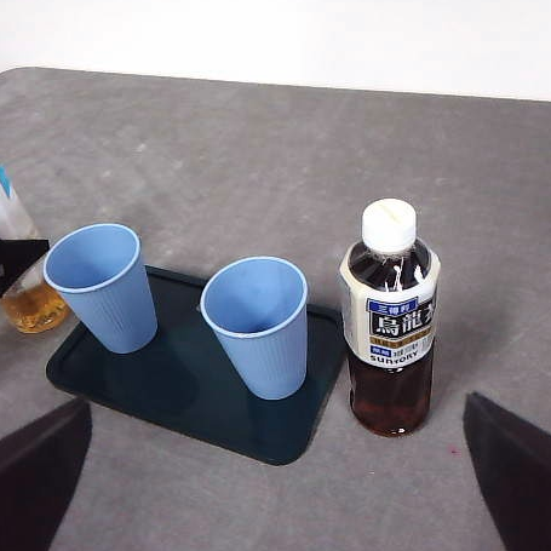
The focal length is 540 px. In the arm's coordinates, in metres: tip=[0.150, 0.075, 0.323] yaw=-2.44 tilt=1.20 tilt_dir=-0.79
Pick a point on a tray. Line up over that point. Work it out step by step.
Tray: pixel (160, 380)
Where the gripper would land: below the picture
Offset right in the picture ≈ -0.164 m
Offset up in the picture ≈ 0.234 m
Picture right, in the arm's axes = (cos(yaw), sin(yaw)) = (cos(-2.44), sin(-2.44)) = (-0.764, -0.645)
Picture up, in the arm's axes = (-sin(yaw), cos(yaw)) = (0.645, -0.764)
Move = offset right × picture right + offset up × picture up = -0.164 × (-0.764, -0.645) + 0.234 × (0.645, -0.764) = (0.276, -0.073) m
New position = tip + move = (0.150, 0.075) + (0.276, -0.073) = (0.426, 0.002) m
Distance to move = √(0.276² + (-0.073)²) = 0.285 m
Lined up to begin with (within 0.02 m)? 0.285 ≥ 0.02, so no
